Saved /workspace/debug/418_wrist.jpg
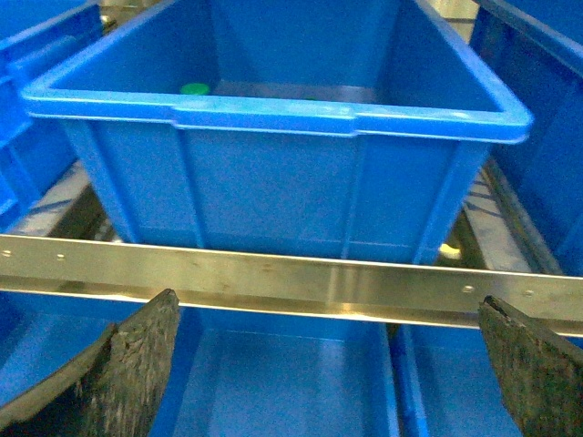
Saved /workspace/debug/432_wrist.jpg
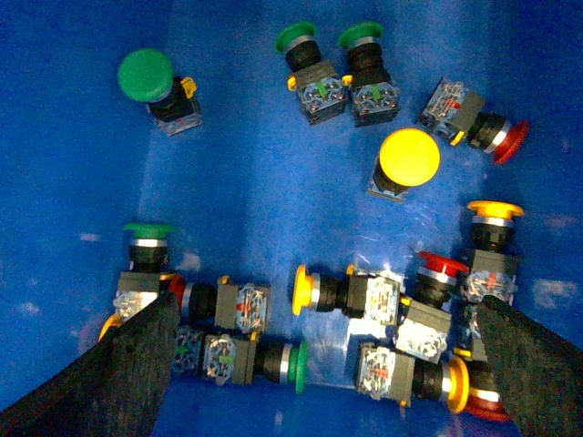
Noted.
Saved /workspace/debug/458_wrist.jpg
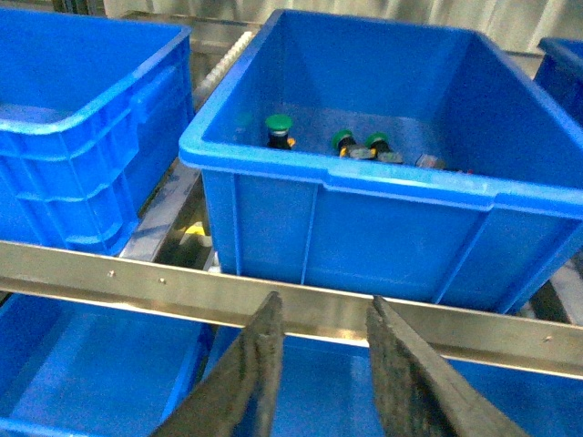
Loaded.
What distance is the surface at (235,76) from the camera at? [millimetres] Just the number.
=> 383
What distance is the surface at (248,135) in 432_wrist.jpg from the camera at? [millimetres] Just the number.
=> 310
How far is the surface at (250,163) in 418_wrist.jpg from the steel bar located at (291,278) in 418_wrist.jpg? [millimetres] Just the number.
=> 104
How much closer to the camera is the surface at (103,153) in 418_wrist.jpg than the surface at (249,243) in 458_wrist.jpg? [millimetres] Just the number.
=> 73
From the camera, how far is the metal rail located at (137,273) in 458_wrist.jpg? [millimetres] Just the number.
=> 356
